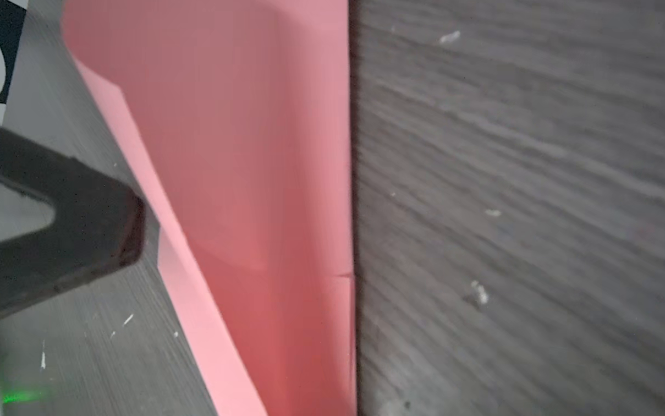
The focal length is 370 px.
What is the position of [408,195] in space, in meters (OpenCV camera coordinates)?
(0.017, -0.002, 0.087)

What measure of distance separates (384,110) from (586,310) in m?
0.057

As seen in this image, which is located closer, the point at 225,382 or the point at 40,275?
the point at 40,275

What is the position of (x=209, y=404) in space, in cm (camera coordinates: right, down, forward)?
(-4.2, 6.3, 11.6)

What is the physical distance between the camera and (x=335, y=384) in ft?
0.284

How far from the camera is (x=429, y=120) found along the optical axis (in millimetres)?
88

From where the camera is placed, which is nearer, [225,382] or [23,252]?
[23,252]

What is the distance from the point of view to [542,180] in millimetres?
73

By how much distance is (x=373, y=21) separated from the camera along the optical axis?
101 mm

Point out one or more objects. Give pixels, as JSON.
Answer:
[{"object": "paper", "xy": [250, 153]}]

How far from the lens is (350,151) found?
97 millimetres

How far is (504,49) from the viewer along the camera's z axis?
8.1 cm

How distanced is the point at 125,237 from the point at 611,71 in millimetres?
97

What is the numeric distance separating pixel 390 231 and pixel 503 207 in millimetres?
24

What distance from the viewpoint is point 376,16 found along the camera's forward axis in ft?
0.330

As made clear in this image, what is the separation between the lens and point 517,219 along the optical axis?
0.073 metres

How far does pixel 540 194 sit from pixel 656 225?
0.054 ft
